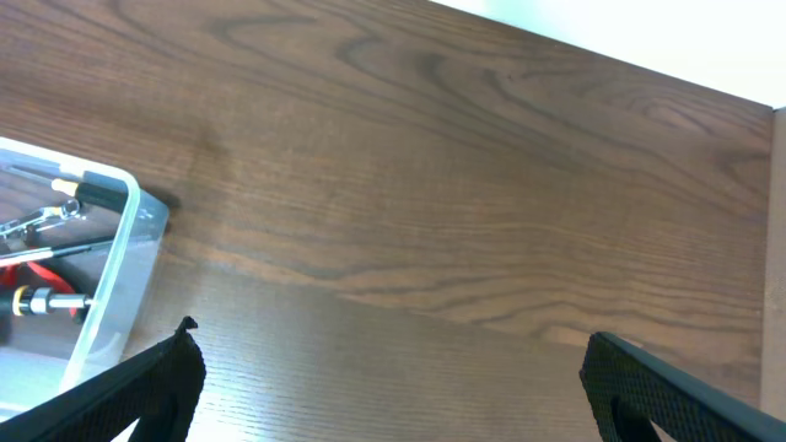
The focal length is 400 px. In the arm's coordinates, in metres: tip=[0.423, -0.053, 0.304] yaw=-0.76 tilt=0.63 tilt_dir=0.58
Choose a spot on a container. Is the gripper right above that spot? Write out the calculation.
Container: at (58, 351)
Where the gripper would land: (340, 309)
Error right in the picture ≈ -0.255 m
Error up in the picture ≈ -0.040 m
Picture right, in the arm's axes = (cos(yaw), sin(yaw)) = (cos(-0.76), sin(-0.76)) = (0.725, -0.689)
Picture up, in the arm's axes = (-sin(yaw), cos(yaw)) = (0.689, 0.725)
Move = error right × picture right + error up × picture up = -0.255 × (0.725, -0.689) + (-0.040) × (0.689, 0.725) = (-0.212, 0.147) m
New position = tip + move = (0.423, -0.053) + (-0.212, 0.147) = (0.211, 0.094) m
Distance to move = √((-0.212)² + 0.147²) = 0.258 m
Lined up (within 0.02 m)? 0.258 ≥ 0.02, so no
